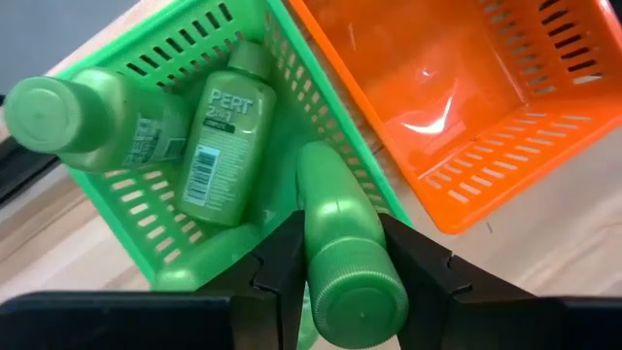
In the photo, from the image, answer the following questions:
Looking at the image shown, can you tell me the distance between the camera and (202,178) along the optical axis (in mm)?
163

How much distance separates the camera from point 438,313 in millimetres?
63

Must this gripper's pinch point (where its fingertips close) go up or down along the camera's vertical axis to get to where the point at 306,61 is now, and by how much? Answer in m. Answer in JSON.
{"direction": "up", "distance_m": 0.067}

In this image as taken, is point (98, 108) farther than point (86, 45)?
No

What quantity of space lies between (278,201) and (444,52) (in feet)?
0.438

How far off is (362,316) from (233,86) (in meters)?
0.128

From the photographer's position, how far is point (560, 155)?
5.54 inches

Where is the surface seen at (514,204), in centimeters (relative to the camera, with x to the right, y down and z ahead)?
(13.0, 1.7, 20.1)

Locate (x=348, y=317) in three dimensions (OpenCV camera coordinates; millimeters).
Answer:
(8, 32, 72)

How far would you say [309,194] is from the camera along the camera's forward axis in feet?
0.339

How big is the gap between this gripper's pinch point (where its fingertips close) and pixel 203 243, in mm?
72

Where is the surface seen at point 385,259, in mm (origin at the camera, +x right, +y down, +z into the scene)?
(18, 20, 79)

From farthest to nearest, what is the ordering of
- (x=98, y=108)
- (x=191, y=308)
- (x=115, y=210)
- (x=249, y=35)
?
(x=249, y=35) > (x=115, y=210) > (x=98, y=108) > (x=191, y=308)

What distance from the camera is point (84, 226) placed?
19.0cm

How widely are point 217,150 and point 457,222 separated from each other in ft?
0.399

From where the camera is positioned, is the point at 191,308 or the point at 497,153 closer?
the point at 191,308

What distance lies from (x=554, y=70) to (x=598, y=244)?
124mm

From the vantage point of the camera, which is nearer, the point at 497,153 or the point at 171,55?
the point at 171,55

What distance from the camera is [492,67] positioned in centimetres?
18.8

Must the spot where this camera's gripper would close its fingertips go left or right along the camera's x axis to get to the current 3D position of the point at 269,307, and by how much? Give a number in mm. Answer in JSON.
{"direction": "left", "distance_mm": 18}

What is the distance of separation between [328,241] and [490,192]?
102 mm

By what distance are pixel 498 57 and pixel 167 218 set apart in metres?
0.208

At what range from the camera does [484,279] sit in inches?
2.52

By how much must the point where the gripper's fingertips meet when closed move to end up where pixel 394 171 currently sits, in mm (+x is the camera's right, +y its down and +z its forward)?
(40, -23, 84)

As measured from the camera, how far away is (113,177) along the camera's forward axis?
14.1cm

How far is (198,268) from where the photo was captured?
0.125 meters

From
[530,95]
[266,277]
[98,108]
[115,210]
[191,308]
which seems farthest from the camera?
[530,95]
